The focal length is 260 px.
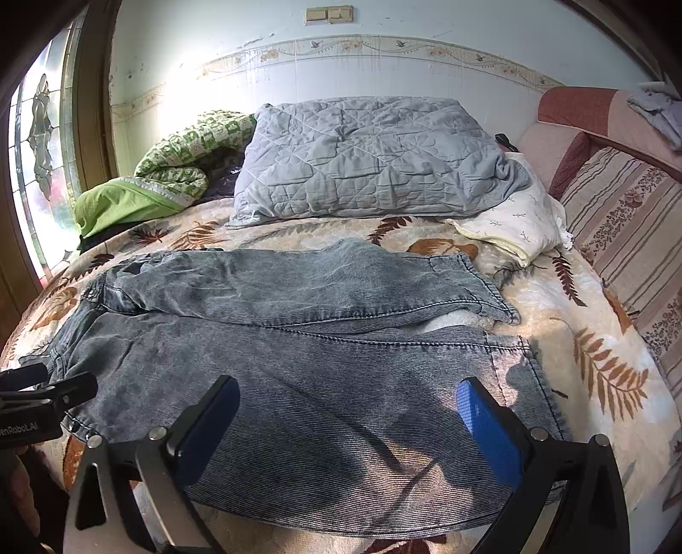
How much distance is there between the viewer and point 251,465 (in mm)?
143

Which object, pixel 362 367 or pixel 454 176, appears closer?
pixel 362 367

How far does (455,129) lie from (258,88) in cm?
71.4

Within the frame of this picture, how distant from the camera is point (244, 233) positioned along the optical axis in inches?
19.16

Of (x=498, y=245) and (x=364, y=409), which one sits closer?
(x=364, y=409)

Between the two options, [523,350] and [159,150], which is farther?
[159,150]

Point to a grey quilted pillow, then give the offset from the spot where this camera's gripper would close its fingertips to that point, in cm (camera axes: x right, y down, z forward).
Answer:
(367, 158), offset (4.0, -30.9, 31.9)

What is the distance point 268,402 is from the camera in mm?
185

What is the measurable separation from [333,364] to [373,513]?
0.13 m

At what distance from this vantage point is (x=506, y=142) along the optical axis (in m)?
0.66

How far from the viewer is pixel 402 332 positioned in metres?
0.24

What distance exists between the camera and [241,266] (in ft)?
1.13

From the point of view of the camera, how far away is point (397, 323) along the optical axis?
248 millimetres

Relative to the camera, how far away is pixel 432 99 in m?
0.49

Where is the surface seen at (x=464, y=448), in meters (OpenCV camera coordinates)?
(0.081, 0.100, 0.146)

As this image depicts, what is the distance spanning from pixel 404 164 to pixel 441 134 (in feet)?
0.43

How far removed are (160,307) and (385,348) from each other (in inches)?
10.19

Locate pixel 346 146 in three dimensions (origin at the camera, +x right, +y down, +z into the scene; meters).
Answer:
(0.002, -0.312, 0.465)

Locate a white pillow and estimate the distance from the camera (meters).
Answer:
(520,222), 0.379 meters
